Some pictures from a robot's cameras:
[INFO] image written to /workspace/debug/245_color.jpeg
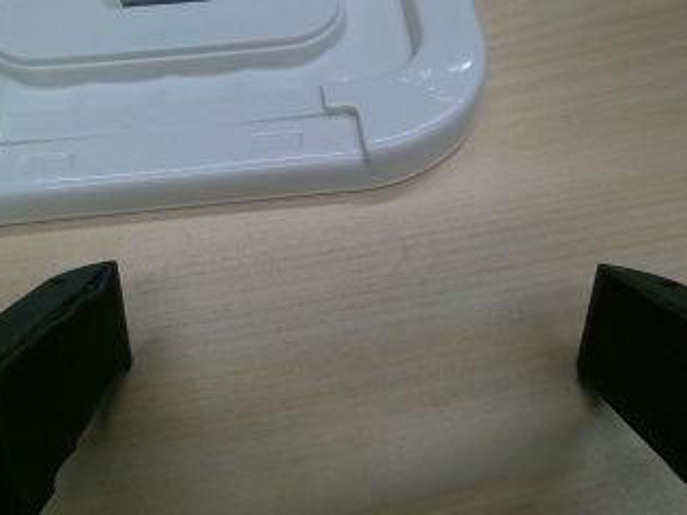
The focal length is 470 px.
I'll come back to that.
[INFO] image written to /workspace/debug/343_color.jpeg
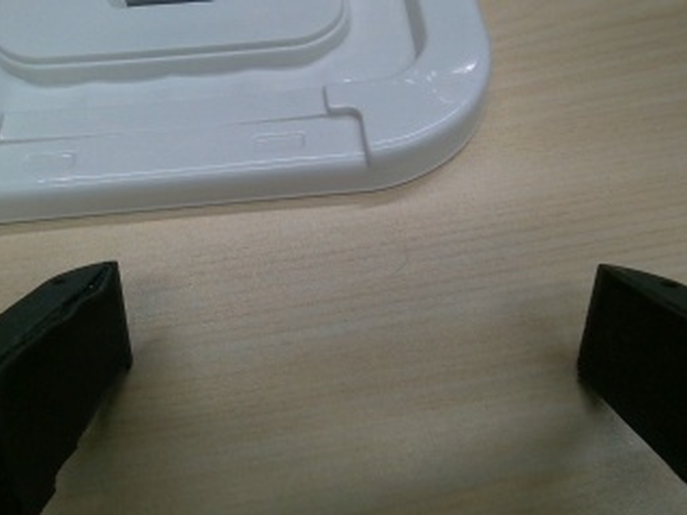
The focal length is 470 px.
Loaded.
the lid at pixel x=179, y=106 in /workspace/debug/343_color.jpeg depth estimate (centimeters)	12
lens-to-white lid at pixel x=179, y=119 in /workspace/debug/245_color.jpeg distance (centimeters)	11
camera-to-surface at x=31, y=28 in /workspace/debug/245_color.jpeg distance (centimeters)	12
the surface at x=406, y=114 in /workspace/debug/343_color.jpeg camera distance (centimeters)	12
